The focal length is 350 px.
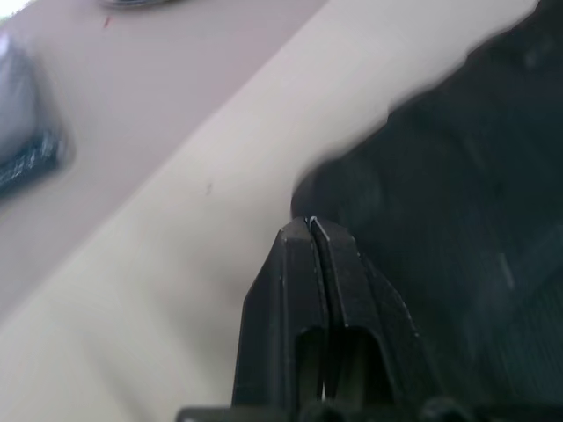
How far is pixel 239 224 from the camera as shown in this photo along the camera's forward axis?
0.567ft

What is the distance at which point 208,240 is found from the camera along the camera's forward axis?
17.4cm

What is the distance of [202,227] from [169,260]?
0.92 inches

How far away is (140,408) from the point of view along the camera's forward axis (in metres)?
0.142

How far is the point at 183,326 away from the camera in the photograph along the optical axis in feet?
0.512

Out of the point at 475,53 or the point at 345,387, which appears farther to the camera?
the point at 475,53

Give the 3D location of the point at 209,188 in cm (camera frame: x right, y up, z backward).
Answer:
(-3.8, 1.2, -18.8)

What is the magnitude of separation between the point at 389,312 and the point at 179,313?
12.0 centimetres

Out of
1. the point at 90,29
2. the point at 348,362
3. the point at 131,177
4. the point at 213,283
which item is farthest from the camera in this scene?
the point at 90,29

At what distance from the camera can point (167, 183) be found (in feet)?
0.652

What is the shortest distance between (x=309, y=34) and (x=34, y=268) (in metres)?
0.228

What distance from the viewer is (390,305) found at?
2.53 inches

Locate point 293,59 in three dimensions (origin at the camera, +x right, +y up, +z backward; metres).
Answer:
(0.009, 0.102, -0.233)

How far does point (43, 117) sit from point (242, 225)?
16.7cm

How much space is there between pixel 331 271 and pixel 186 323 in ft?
0.361

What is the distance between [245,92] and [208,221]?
95 millimetres

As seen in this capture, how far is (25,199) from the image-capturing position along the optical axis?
0.733ft

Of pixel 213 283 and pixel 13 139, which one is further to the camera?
pixel 13 139

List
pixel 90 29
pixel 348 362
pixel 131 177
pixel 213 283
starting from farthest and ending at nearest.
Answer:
1. pixel 90 29
2. pixel 131 177
3. pixel 213 283
4. pixel 348 362

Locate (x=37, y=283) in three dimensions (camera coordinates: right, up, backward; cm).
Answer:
(-13.1, -3.9, -18.6)

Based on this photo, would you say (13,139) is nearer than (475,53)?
No

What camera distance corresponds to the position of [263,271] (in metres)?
0.073

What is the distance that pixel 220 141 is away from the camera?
0.205 metres
